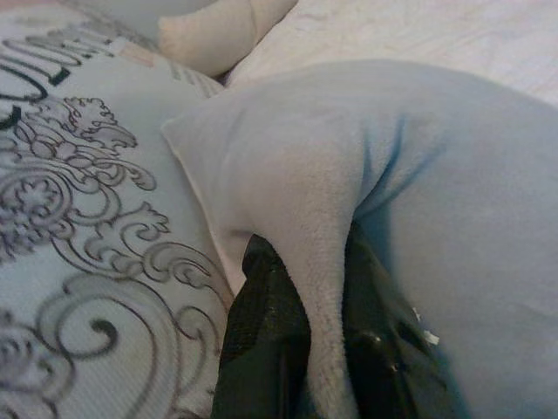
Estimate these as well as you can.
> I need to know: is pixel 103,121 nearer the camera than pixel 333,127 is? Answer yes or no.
no
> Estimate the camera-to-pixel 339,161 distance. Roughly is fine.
8cm
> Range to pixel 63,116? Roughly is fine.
20cm
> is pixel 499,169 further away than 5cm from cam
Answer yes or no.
yes
